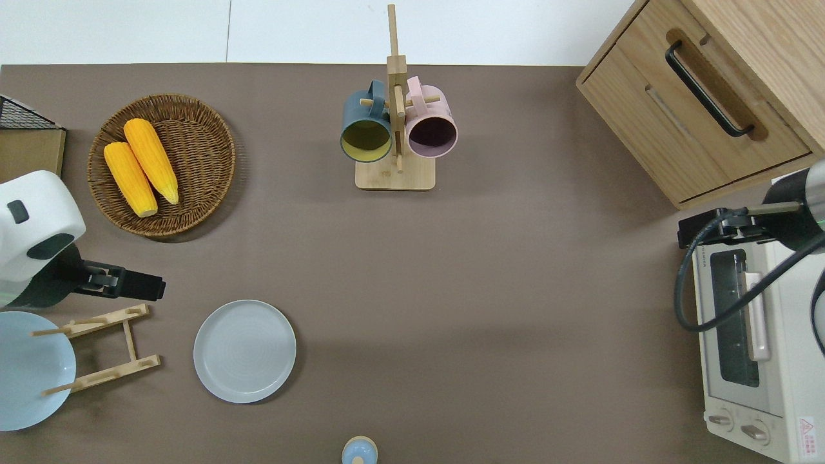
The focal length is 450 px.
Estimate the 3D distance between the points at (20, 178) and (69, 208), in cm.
4.4
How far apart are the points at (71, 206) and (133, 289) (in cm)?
11.8
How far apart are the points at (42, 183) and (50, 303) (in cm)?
12.0
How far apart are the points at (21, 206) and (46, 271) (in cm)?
6.6
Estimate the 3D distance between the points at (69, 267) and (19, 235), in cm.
7.7
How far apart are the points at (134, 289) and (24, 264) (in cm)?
11.1
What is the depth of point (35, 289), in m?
0.38
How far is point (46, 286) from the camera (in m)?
0.38
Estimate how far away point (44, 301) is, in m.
0.39
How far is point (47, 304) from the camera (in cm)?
39.9
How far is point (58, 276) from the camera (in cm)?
39.2
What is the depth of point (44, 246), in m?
0.34
